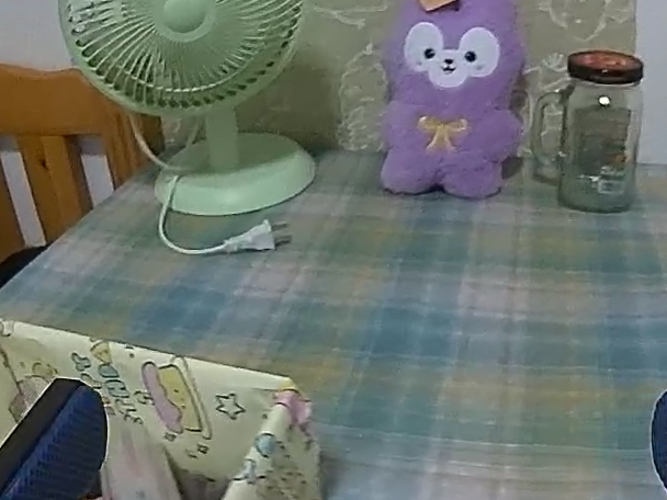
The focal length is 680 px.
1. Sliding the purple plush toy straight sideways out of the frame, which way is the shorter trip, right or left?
right
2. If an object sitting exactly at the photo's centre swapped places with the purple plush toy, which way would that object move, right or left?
right
